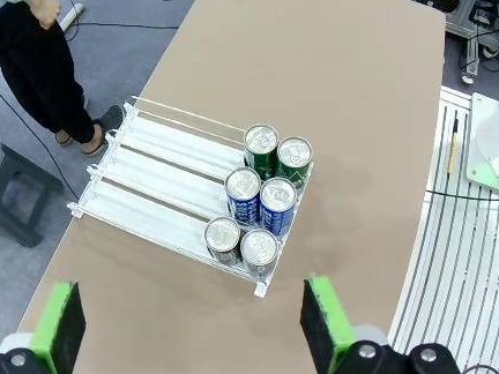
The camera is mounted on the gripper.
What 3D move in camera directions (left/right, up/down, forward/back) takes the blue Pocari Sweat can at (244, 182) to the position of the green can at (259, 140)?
Right by 26 millimetres, then up by 62 millimetres, then forward by 28 millimetres
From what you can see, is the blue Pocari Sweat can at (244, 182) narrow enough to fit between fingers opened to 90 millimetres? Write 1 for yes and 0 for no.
1
